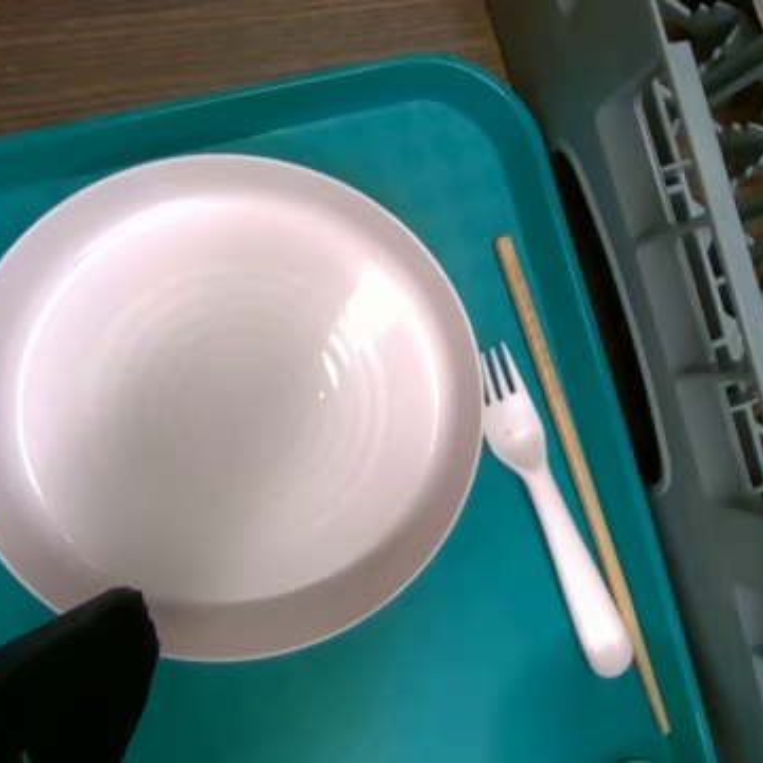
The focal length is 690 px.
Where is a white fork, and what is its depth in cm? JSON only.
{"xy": [511, 422], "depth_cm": 29.2}
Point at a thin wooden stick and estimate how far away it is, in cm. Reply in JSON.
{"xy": [511, 265], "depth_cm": 29.3}
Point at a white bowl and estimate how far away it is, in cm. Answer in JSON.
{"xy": [215, 391], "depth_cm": 26.5}
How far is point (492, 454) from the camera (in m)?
0.297
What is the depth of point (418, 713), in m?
0.293
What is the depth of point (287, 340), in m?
0.271
